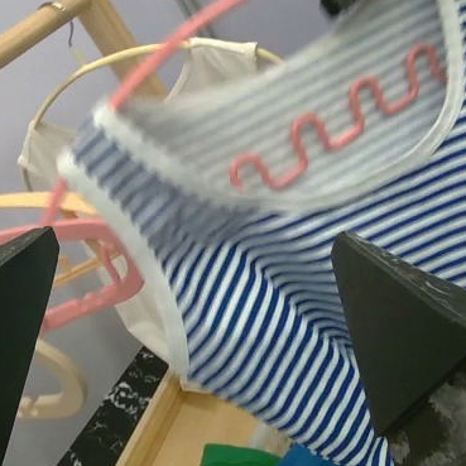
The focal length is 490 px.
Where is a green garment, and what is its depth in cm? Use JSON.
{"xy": [224, 460], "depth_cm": 50.4}
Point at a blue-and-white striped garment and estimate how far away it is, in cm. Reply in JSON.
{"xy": [445, 182], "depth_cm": 32.0}
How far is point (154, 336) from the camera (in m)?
0.70
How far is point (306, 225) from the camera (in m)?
0.31
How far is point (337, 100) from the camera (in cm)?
31.8
